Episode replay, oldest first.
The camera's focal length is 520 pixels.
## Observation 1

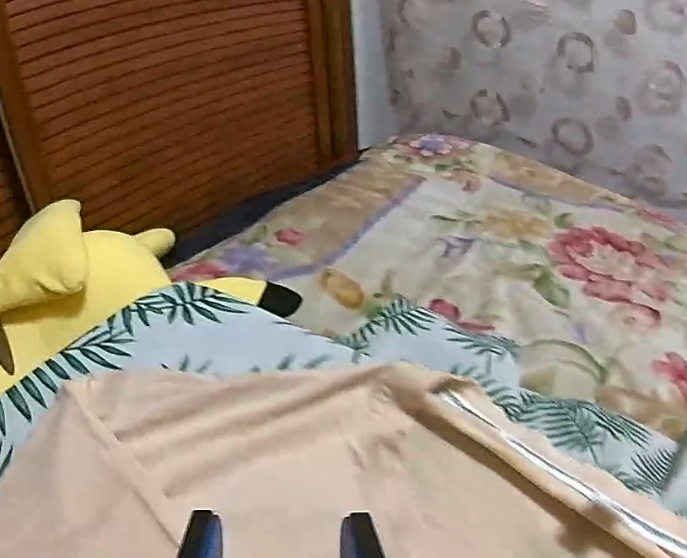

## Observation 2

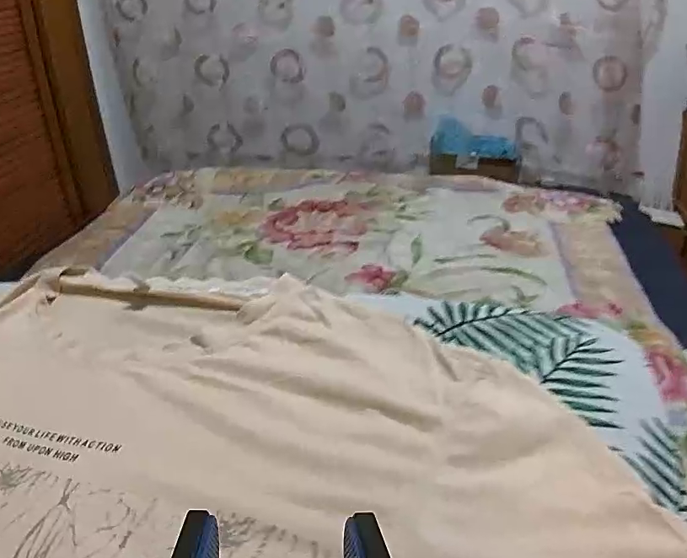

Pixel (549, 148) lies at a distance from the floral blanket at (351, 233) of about 43 in.
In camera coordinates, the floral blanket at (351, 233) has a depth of 47 in.
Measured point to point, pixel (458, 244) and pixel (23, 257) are 38 in apart.
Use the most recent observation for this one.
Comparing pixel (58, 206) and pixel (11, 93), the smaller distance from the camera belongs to pixel (11, 93).
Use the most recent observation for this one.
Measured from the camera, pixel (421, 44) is 70 in away.
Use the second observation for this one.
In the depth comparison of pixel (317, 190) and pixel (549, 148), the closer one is pixel (317, 190).
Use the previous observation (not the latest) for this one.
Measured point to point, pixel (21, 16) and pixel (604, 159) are 65 in apart.
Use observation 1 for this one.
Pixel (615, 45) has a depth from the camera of 55 in.
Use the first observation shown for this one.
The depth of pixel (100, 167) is 30 in.
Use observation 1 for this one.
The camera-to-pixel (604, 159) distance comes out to 63 in.
